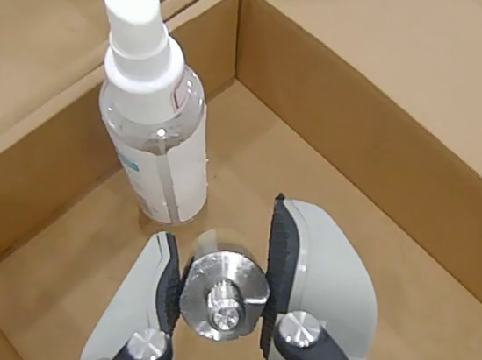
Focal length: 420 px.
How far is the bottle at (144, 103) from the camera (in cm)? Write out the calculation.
Physical size ≈ 3.9 cm
Edge pixels: (102, 122), (199, 80)
Size in the image = sqrt((199 - 102)^2 + (122 - 80)^2) = 106 px
Distance = focal length * physical size / size in the image = 420 * 3.9 / 106 = 15.5 cm
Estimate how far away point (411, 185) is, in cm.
21.8
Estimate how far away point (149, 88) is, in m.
0.14
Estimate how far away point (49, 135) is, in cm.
19.5
